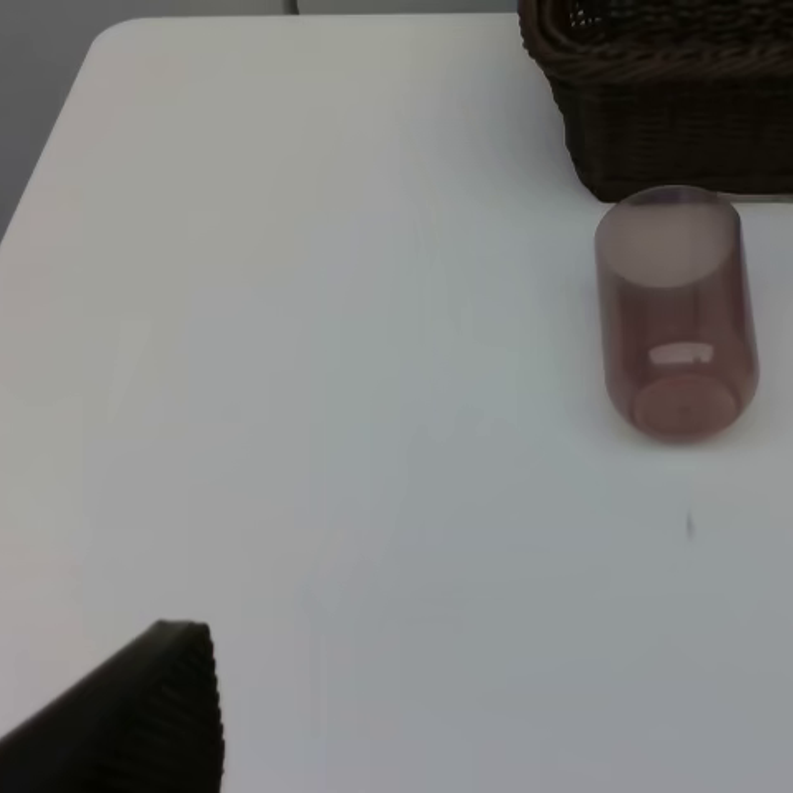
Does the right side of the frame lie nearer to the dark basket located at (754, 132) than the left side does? yes
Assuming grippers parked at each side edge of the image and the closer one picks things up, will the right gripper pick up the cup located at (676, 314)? yes
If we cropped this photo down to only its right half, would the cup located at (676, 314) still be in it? yes
